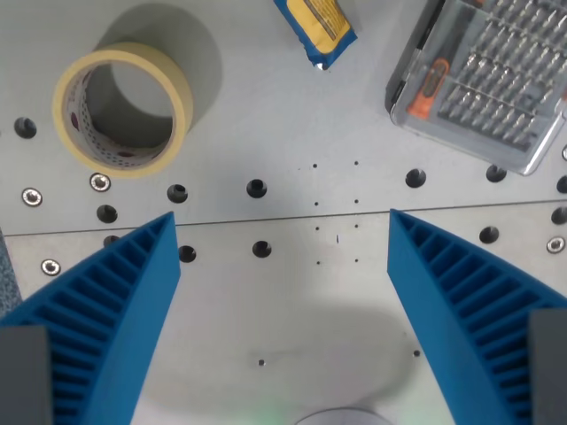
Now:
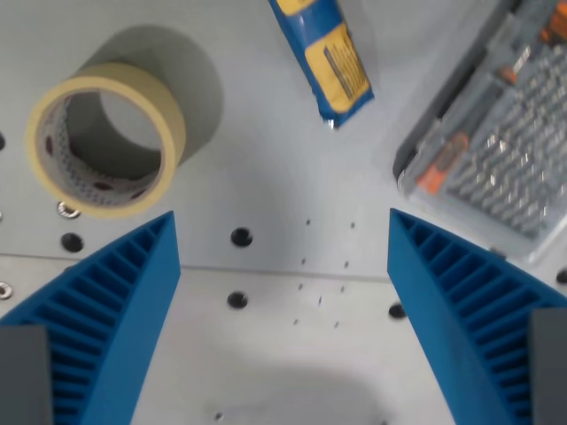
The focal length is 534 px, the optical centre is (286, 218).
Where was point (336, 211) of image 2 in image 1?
[338, 151]
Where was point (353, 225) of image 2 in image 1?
[356, 162]
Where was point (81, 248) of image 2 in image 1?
[115, 219]
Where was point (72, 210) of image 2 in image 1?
[103, 182]
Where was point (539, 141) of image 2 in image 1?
[515, 55]
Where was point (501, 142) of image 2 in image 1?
[480, 61]
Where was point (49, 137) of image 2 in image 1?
[73, 114]
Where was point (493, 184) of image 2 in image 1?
[479, 103]
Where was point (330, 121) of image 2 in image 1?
[319, 65]
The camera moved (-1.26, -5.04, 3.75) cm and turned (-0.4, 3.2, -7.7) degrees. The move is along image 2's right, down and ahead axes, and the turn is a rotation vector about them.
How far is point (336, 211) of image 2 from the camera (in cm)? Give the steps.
Match in image 1: (338, 151)
Lens distortion: small
Corrected for the turn = (338, 151) rotated by (0.4, -3.2, 7.7) degrees = (317, 153)
Shift in y = 153 - 211 = -58 px
Pixels from centre = 153 - 218 = -65 px
Depth = (focal length * move down - pixels from centre * move ahead) / shift = (534 * (-5.04) - (-65) * 3.75) / (-58) = (-2691.36 - (-243.75)) / (-58) = -2447.61 / (-58) = 42.2 cm
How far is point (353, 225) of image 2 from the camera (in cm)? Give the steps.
Match in image 1: (356, 162)
Lens distortion: small
Corrected for the turn = (356, 162) rotated by (0.4, -3.2, 7.7) degrees = (333, 166)
Shift in y = 166 - 225 = -59 px
Pixels from centre = 166 - 218 = -52 px
Depth = (focal length * move down - pixels from centre * move ahead) / shift = (534 * (-5.04) - (-52) * 3.75) / (-59) = (-2691.36 - (-195)) / (-59) = -2496.36 / (-59) = 42.3 cm
